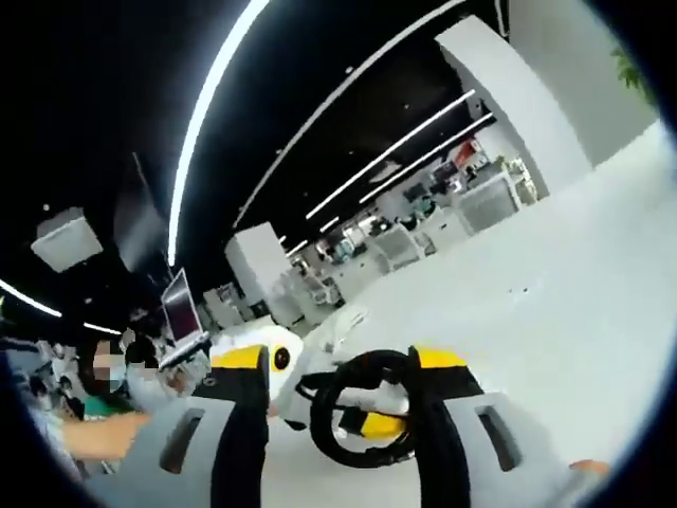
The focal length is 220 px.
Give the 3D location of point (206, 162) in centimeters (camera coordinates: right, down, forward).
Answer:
(-194.6, -134.5, 271.2)

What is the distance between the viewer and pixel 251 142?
2863mm

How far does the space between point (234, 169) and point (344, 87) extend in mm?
2176

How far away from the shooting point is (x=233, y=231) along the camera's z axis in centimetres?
507.5

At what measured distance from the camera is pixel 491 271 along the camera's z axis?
1.412 feet

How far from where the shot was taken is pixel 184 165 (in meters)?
1.962

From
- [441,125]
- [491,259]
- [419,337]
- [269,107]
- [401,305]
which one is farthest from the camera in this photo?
[441,125]

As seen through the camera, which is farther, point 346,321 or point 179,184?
point 179,184

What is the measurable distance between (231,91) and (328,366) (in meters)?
2.760

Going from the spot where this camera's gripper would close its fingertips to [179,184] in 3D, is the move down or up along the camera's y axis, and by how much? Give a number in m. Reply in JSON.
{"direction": "up", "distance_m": 0.925}

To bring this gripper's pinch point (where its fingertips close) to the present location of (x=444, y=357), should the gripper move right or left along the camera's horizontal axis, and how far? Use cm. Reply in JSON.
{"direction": "right", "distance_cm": 3.9}

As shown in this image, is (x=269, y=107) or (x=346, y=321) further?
(x=269, y=107)

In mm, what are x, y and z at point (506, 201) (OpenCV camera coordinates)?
(1124, -343, 1153)

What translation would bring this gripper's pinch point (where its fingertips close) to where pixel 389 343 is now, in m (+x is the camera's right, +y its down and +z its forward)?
(0.094, 0.128, 0.290)

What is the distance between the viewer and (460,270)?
1.856 feet

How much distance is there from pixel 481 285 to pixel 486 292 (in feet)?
0.140

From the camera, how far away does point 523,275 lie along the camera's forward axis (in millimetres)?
315

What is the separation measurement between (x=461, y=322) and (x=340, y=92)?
10.148 ft

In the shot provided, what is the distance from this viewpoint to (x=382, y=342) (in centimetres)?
43.7

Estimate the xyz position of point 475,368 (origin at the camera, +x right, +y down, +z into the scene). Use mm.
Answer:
(170, 144, 211)

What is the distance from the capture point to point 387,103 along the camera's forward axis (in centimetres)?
321.9

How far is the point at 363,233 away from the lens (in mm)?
5168

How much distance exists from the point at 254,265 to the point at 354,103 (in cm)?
382.1

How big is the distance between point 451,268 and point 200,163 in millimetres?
3400

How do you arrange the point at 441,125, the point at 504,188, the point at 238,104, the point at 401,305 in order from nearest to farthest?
the point at 401,305, the point at 504,188, the point at 238,104, the point at 441,125

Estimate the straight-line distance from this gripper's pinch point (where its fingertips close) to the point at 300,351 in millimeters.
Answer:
109

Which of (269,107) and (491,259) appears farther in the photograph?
(269,107)
